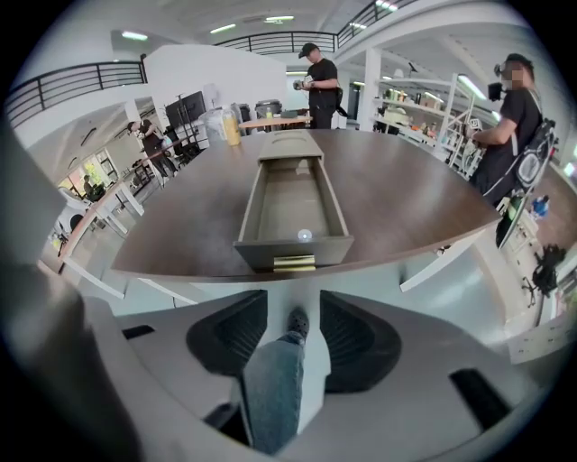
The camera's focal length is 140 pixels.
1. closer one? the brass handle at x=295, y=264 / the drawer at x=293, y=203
brass handle
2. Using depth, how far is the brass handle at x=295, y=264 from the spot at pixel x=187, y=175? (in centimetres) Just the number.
47.3
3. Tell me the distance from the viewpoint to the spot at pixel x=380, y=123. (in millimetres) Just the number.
2578
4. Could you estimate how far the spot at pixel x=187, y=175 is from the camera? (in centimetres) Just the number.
37.7
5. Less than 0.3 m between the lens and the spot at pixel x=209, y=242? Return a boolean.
True
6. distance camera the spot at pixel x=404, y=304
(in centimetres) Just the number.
69.7
